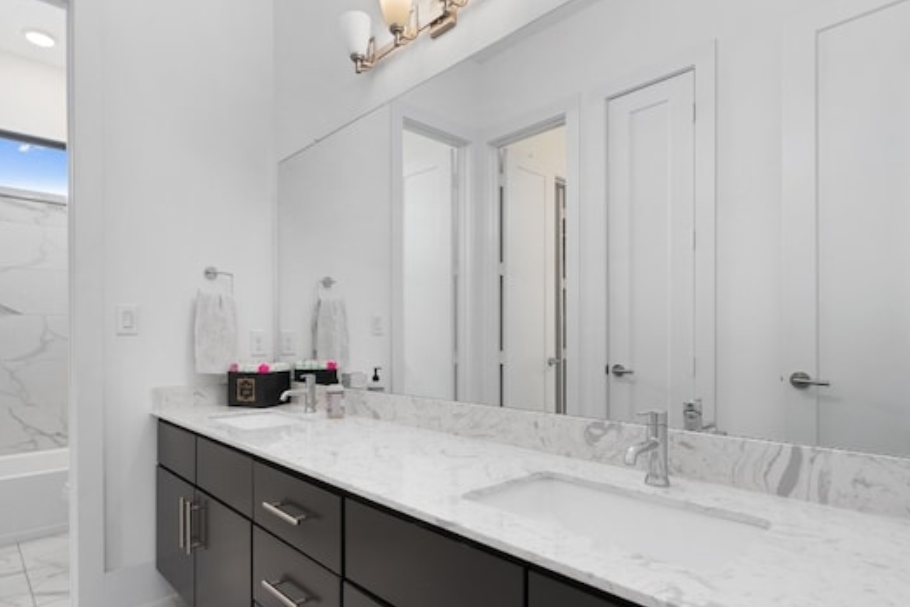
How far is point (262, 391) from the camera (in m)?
2.18
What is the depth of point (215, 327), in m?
2.19
